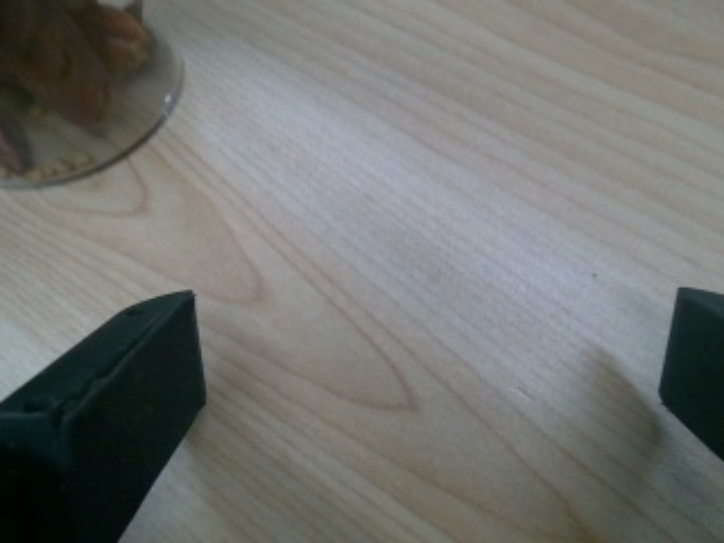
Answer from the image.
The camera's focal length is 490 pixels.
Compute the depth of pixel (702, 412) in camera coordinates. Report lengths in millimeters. 73 mm from the camera.
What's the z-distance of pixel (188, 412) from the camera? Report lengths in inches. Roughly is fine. 3 in from the camera.
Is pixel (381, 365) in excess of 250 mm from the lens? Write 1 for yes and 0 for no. 0
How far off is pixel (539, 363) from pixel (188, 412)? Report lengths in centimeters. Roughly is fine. Just about 7 cm.
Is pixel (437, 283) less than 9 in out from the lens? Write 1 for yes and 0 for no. 1
